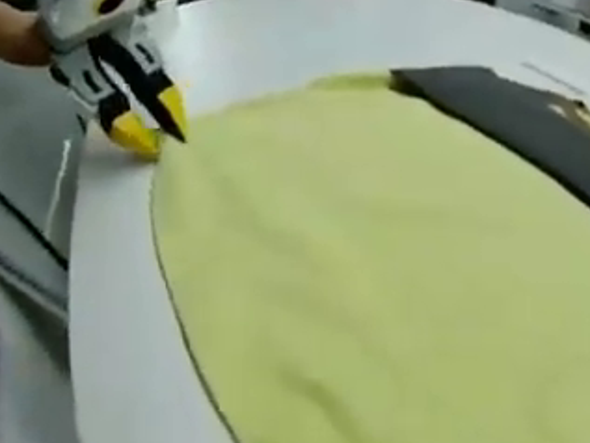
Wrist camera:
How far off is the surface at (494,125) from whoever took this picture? Approximately 28.2 centimeters.
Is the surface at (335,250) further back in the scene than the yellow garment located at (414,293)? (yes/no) yes
